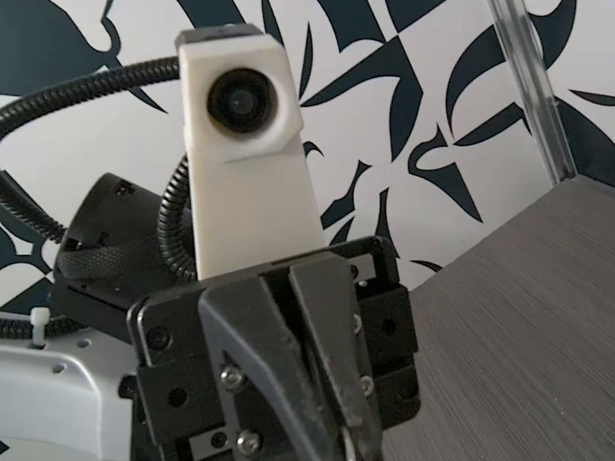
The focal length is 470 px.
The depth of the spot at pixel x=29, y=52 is 555 mm.
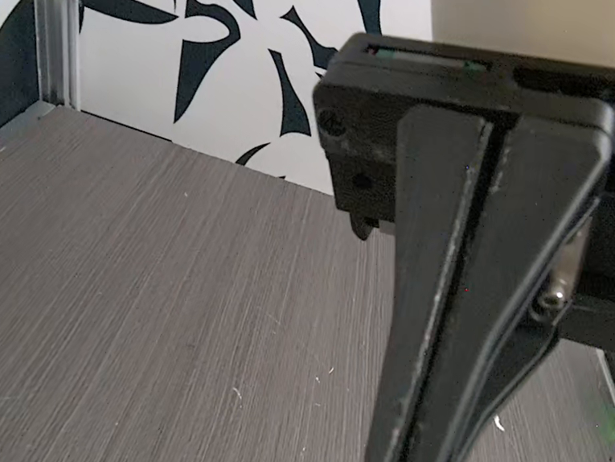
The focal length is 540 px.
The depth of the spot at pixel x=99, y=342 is 473 mm.
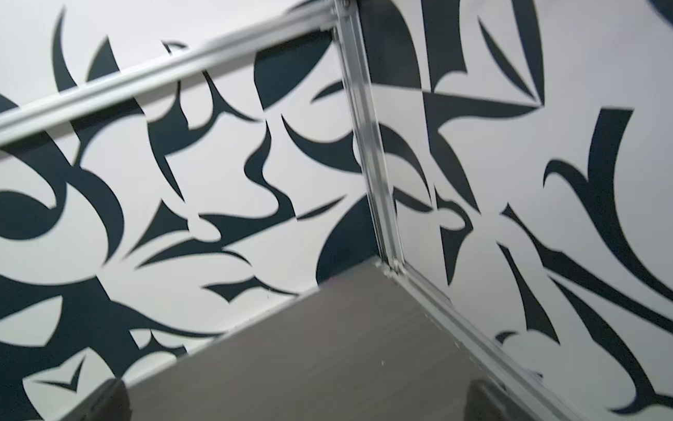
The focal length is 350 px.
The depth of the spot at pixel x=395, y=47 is 457 mm.
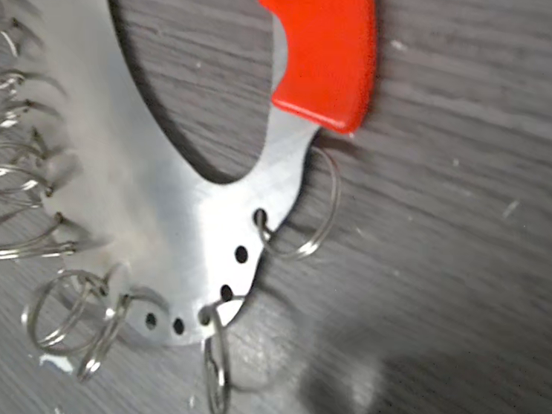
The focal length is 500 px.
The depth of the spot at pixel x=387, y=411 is 102 mm.
